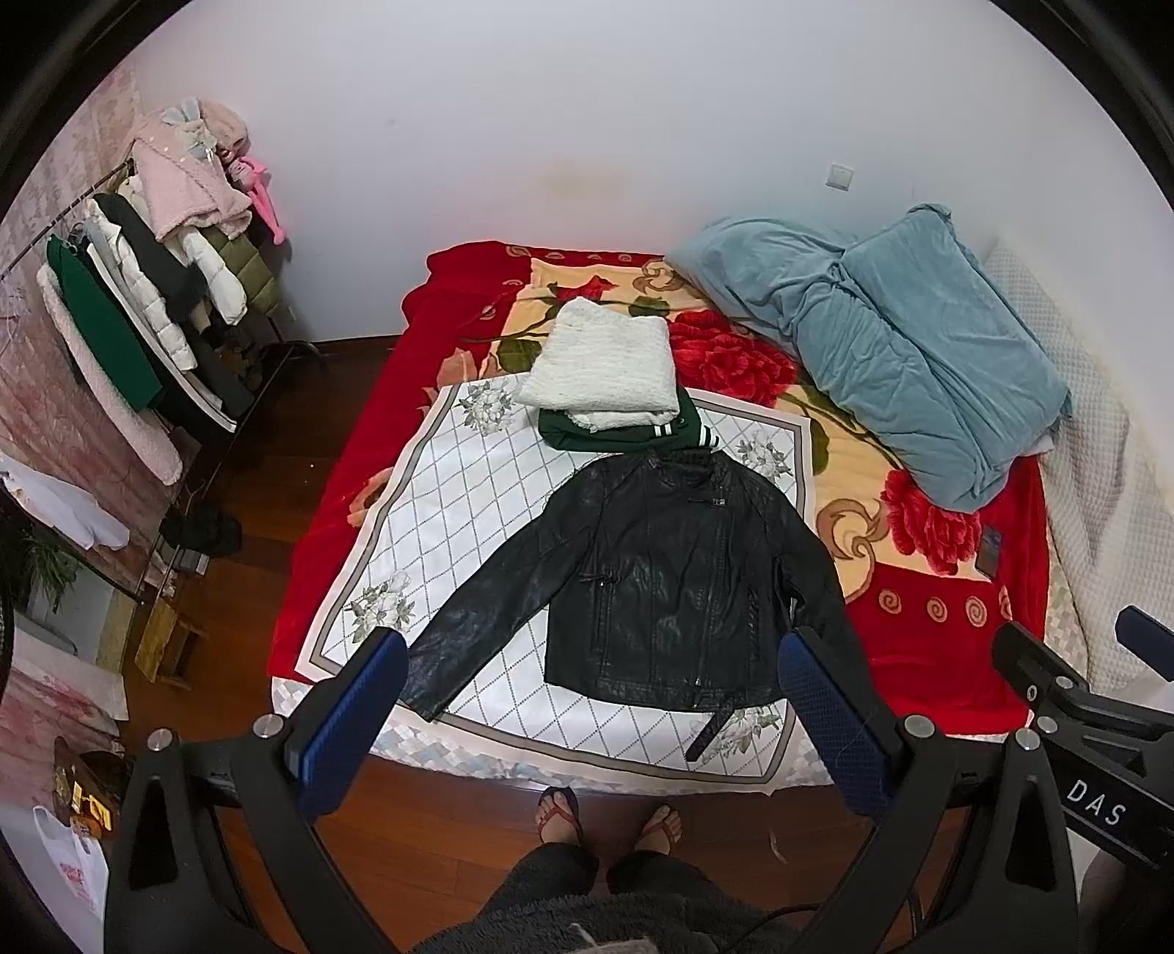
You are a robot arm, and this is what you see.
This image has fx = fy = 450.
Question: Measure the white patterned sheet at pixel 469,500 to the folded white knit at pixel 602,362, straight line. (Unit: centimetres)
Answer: Approx. 45.2 cm

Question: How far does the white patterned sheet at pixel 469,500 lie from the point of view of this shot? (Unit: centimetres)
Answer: Approx. 103.0 cm

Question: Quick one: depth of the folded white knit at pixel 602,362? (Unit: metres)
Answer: Approx. 1.024 m

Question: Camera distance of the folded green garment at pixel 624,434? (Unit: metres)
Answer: Approx. 1.056 m

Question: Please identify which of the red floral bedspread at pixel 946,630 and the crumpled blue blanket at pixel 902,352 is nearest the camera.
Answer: The red floral bedspread

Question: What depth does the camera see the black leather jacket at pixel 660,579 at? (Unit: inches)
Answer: Approx. 35.8 in

